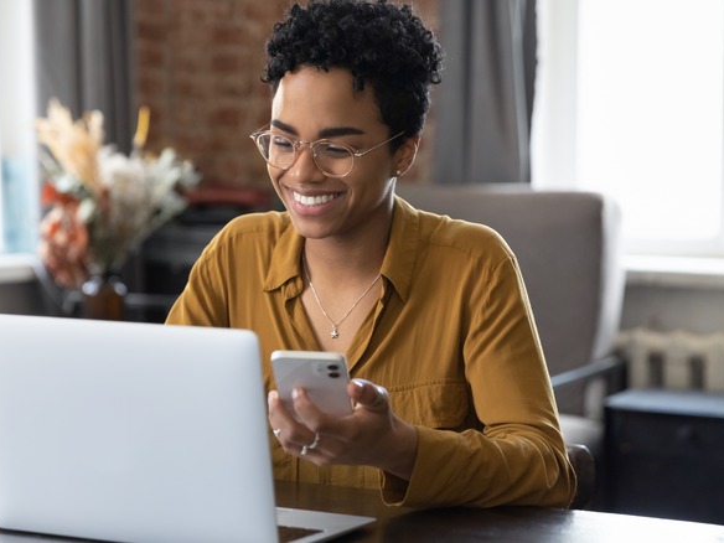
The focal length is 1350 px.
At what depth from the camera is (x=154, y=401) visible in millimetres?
1388

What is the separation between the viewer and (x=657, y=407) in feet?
12.1

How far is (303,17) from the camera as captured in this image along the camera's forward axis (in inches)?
77.5

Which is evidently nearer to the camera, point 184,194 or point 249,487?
point 249,487

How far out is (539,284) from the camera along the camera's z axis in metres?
3.82

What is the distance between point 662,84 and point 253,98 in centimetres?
149

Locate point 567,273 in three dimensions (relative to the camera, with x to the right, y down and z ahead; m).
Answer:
(0.58, 0.01, 3.81)

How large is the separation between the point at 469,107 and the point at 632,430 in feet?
4.00

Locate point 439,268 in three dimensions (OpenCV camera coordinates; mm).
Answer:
(115, -5, 2004)

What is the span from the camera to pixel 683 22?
4292mm

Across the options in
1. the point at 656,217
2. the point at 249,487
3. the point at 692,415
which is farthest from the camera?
the point at 656,217

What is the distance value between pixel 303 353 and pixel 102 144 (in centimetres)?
334

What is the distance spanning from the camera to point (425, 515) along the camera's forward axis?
5.35ft

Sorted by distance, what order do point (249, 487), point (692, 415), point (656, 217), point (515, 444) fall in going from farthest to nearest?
point (656, 217) > point (692, 415) > point (515, 444) > point (249, 487)

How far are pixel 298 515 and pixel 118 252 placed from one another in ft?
8.78

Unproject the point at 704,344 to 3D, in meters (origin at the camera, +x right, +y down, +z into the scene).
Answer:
(1.04, 0.22, 4.12)

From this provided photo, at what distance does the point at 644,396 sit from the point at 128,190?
1655 mm

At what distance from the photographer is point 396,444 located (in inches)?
62.8

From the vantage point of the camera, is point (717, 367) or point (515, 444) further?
point (717, 367)

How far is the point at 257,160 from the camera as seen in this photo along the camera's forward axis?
4.96 m

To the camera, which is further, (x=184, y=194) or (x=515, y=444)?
(x=184, y=194)

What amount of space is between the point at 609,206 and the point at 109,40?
1845 mm

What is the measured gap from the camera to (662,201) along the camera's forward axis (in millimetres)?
4376
